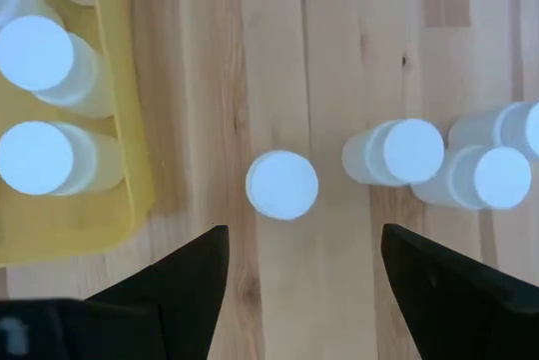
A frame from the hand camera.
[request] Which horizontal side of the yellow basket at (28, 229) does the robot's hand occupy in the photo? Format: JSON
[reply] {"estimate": "right"}
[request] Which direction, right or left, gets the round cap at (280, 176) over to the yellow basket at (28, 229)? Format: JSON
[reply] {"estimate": "left"}
